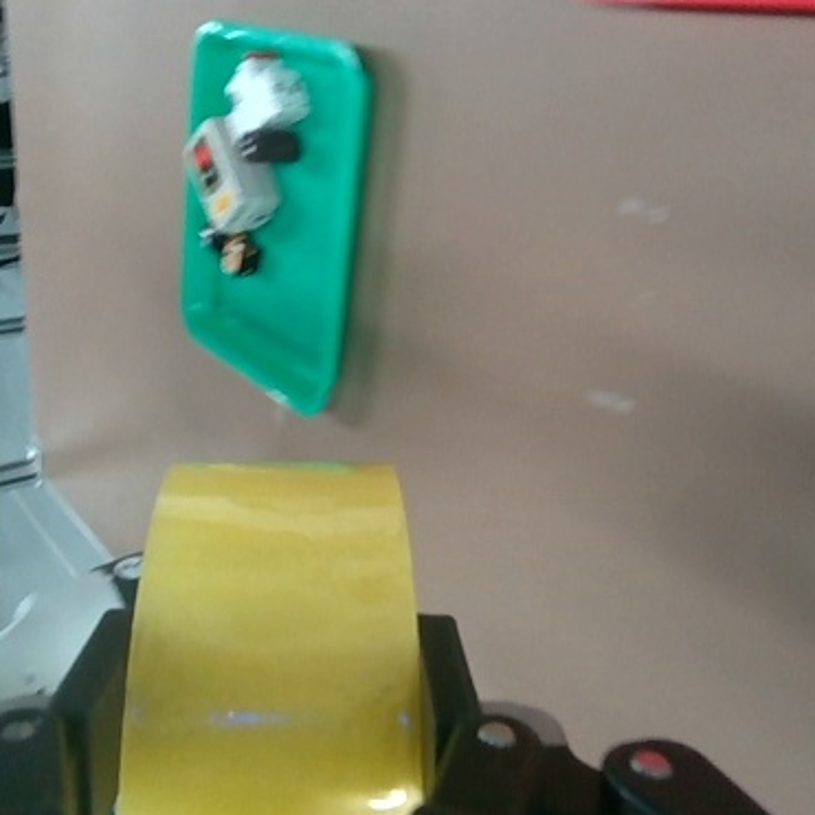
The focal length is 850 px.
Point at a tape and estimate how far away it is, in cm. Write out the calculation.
Location: (275, 747)
Endpoints: (128, 670), (418, 670)
Apparent span = 418 - 128 = 290 px
Physical span ≈ 4.6 cm
Depth = focal length · physical span / apparent span = 850 · 4.6 / 290 = 13.5 cm
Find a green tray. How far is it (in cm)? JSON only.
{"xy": [275, 324], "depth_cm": 85.4}
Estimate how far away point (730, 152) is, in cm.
47.5
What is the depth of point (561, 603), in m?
0.630
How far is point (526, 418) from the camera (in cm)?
62.7
